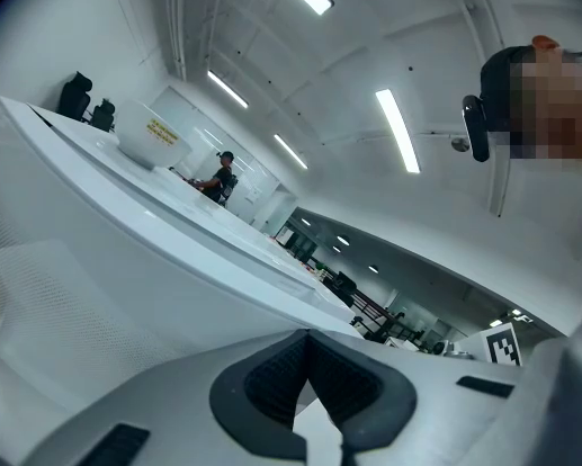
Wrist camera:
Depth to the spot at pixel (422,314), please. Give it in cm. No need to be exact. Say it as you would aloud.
Five hundred twenty-nine centimetres
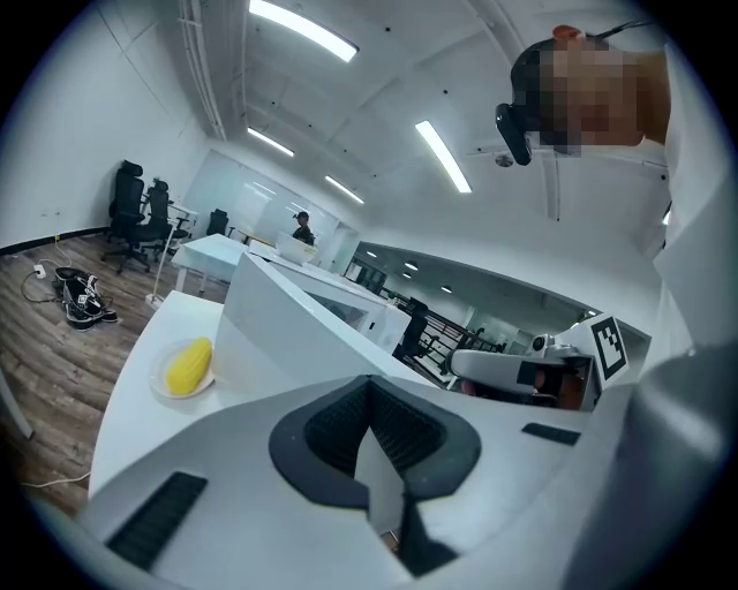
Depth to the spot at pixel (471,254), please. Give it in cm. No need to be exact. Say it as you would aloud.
Three hundred fifteen centimetres
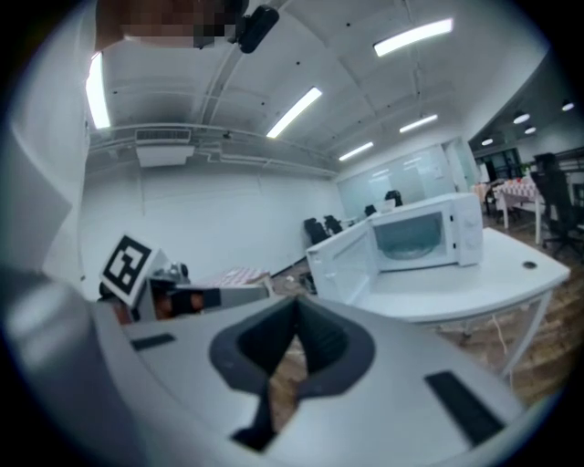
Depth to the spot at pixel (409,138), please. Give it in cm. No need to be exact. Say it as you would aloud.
Three hundred forty-one centimetres
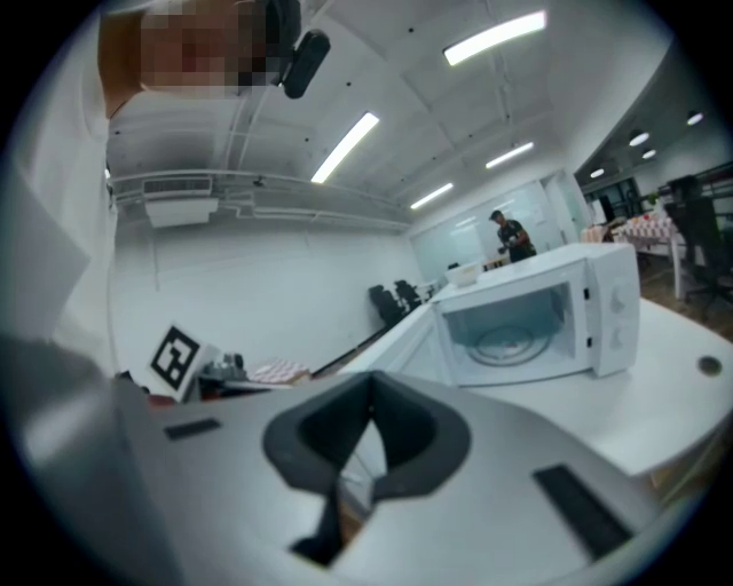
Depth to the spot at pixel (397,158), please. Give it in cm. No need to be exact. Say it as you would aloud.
Three hundred forty-eight centimetres
